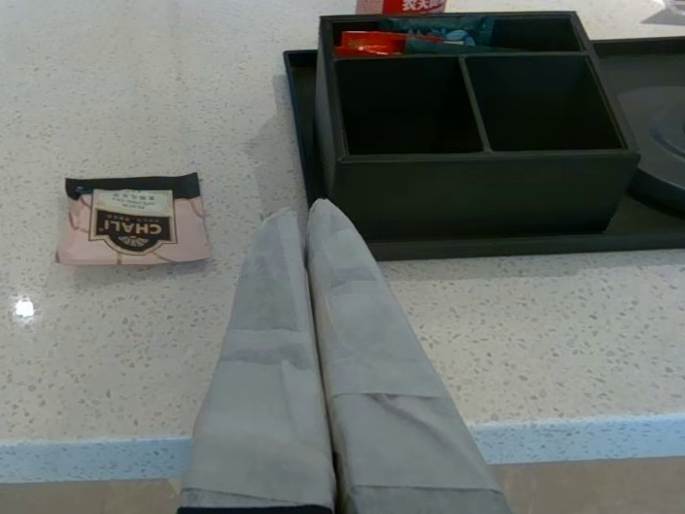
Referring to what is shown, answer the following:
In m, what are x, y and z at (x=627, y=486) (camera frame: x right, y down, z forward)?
(0.514, 0.422, 1.239)

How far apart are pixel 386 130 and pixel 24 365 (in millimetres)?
260

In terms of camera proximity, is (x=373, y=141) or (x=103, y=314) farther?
(x=373, y=141)

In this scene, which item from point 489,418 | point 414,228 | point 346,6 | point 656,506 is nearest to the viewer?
point 489,418

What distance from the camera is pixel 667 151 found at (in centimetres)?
44.8

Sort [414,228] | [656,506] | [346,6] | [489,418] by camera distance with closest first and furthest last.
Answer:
[489,418], [414,228], [346,6], [656,506]

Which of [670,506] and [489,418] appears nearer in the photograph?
[489,418]

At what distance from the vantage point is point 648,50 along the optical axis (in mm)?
587

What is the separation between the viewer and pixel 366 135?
0.415 metres

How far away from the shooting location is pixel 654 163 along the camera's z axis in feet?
1.440

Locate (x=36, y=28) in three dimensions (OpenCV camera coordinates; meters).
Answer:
(-0.302, -0.227, 0.586)

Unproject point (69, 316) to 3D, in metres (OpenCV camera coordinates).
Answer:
(-0.150, 0.033, 0.329)

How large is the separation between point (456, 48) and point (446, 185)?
10.8 cm

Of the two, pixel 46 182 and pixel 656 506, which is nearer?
pixel 46 182

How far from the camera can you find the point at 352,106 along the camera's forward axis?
15.87 inches

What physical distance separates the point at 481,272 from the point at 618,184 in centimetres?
8.7

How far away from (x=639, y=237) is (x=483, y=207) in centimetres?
9.6

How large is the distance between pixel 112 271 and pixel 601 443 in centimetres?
27.3

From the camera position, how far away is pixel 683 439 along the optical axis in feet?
1.092

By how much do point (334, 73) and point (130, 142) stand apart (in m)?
0.171

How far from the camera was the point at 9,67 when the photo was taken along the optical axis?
1.717 ft

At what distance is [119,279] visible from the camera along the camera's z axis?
1.154 ft

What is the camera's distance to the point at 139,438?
0.925ft
